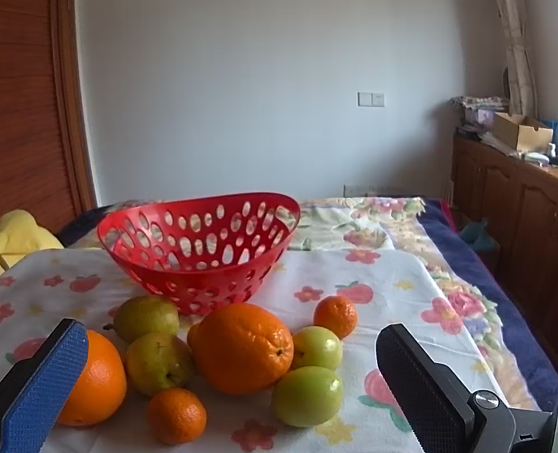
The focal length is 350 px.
camera range to the point at 126,287 = 444 millimetres.
the point at 206,430–the point at 152,436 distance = 45 millimetres.
camera proximity the point at 152,436 vs the point at 156,299 = The point at 152,436.
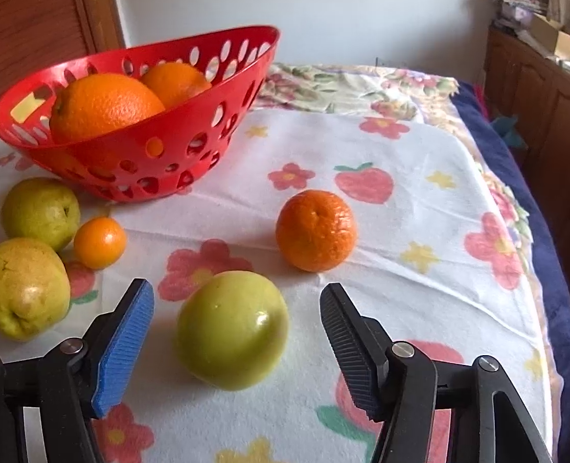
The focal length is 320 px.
camera range to the point at 215,460 = 111 millimetres.
the point at 101,303–the point at 38,156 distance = 98 millimetres.
camera proximity the point at 38,156 vs the point at 103,440 = The point at 103,440.
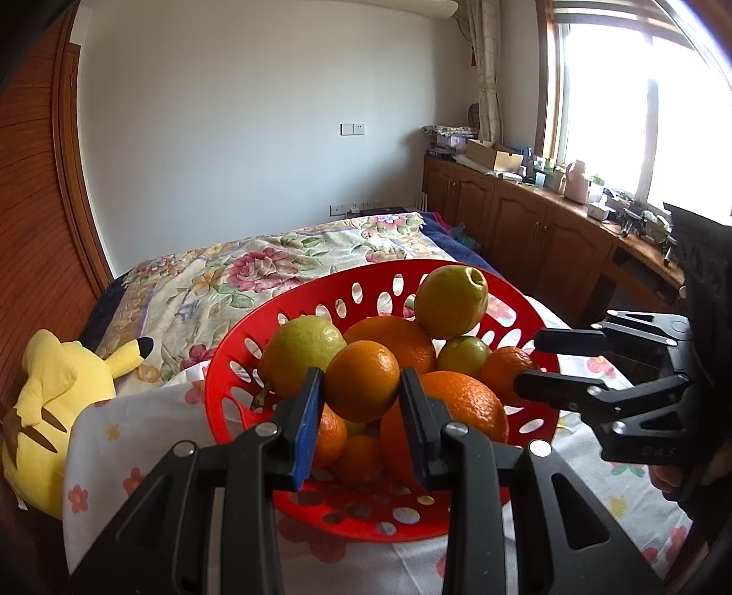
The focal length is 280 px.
camera range to the point at 408,223 = 1268 millimetres.
the point at 379,92–the point at 162,326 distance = 1890 millimetres.
camera proximity the point at 162,326 vs the point at 147,384 = The point at 147,384.
